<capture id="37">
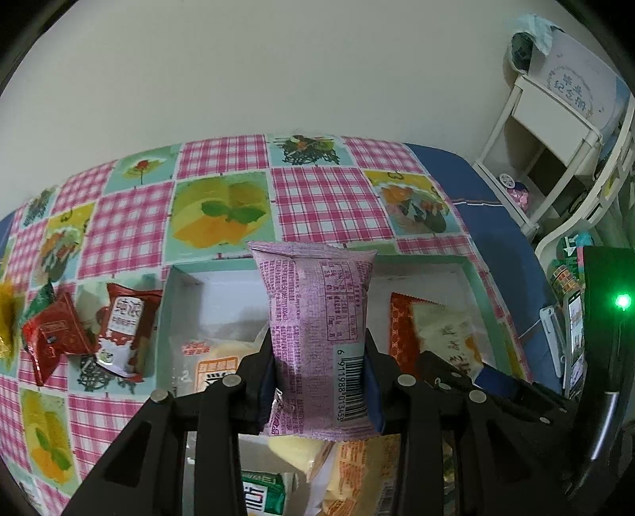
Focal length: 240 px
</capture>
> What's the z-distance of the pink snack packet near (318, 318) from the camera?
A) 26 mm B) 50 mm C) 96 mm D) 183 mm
C)
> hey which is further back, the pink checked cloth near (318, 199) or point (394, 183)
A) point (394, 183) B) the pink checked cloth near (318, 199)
A)
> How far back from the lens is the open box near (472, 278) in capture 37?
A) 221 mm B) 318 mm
A)
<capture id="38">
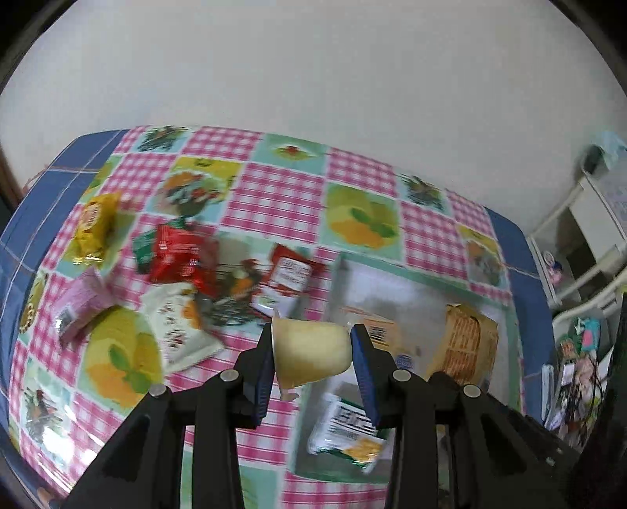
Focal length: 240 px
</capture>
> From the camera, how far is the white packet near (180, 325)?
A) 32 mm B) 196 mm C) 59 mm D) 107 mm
B)
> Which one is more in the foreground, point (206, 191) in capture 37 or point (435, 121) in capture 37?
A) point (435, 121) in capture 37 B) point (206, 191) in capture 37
B)
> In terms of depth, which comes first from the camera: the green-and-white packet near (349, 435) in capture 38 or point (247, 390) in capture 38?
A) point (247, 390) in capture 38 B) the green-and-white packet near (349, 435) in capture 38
A)
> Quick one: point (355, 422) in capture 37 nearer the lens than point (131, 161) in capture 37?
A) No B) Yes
B)
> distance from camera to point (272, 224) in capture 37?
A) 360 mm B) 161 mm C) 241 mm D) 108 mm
C)
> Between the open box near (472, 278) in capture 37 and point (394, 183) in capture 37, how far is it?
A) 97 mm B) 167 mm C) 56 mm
B)
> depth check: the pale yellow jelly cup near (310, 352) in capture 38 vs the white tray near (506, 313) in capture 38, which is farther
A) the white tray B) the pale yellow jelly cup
A)
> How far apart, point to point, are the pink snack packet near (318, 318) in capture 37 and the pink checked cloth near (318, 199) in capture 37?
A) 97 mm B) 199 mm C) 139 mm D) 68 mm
B)
